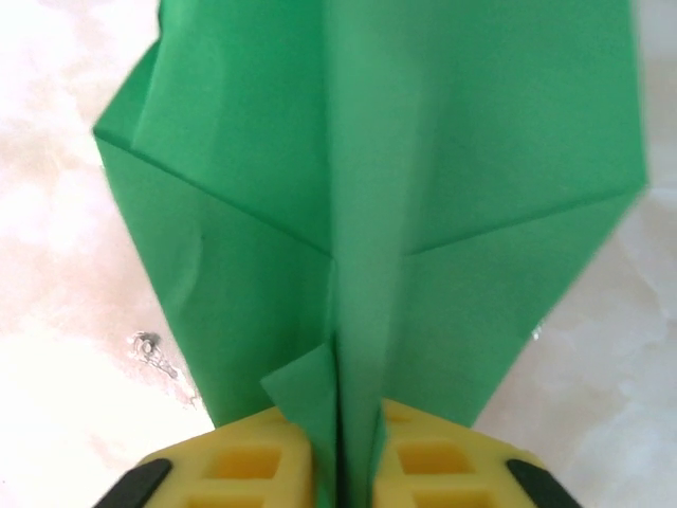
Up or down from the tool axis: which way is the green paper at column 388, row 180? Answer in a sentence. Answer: It's up.
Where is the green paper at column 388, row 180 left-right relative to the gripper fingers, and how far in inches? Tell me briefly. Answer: Should be 0.4 inches right.
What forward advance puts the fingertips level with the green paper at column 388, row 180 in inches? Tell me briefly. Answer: Close to 0.7 inches.
